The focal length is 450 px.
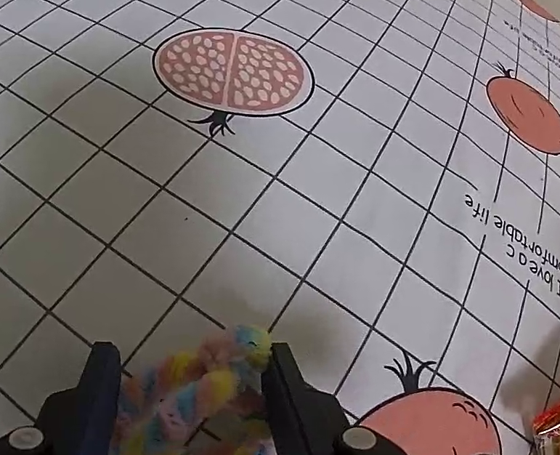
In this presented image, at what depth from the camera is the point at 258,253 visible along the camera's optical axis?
15.0 centimetres

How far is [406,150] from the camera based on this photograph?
0.627 ft

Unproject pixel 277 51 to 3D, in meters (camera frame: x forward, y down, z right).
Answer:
(0.204, -0.084, 0.001)

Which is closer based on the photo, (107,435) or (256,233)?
(107,435)

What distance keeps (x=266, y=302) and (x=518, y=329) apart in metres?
0.11

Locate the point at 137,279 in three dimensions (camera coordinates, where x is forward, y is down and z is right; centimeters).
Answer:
(13.5, 1.6, -4.5)

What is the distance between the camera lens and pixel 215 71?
0.19 meters

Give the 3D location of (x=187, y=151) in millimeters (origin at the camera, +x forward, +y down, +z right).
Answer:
(163, -29, -34)

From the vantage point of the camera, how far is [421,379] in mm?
142

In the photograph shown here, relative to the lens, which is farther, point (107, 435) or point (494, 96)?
point (494, 96)

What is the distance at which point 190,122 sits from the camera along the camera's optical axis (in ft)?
0.56

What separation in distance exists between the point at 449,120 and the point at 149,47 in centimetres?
15.0

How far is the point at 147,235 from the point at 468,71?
21.0cm

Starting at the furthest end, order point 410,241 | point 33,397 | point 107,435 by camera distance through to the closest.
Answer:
point 410,241 → point 33,397 → point 107,435

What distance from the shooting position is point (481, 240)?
178 mm

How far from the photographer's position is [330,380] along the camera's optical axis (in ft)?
0.44

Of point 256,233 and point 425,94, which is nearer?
point 256,233

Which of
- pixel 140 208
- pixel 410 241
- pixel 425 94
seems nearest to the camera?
pixel 140 208

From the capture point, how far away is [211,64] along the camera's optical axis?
190 millimetres

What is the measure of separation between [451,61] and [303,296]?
18.1 cm

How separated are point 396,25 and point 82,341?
0.24 metres

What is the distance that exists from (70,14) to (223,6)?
0.263 feet

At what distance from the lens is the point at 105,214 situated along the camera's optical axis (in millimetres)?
143
